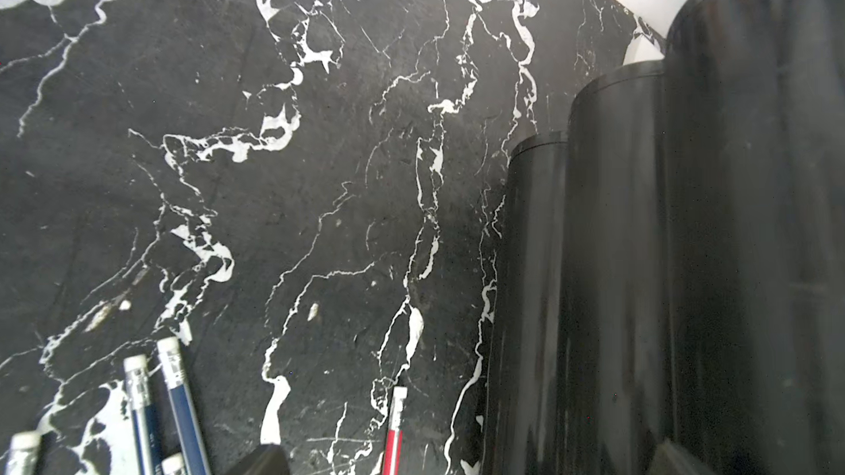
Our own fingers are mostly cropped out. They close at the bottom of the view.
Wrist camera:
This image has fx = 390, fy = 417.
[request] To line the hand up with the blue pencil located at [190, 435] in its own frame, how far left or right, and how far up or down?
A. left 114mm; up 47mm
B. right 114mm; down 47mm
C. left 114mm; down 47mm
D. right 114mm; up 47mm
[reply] C
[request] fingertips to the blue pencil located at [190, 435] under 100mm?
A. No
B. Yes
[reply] A
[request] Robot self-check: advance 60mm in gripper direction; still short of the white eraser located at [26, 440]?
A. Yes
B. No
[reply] B
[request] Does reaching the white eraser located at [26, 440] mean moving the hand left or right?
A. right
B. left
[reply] B
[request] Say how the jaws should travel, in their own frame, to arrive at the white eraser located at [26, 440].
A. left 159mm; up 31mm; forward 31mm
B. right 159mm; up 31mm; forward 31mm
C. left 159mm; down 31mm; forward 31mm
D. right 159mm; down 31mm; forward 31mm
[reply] C
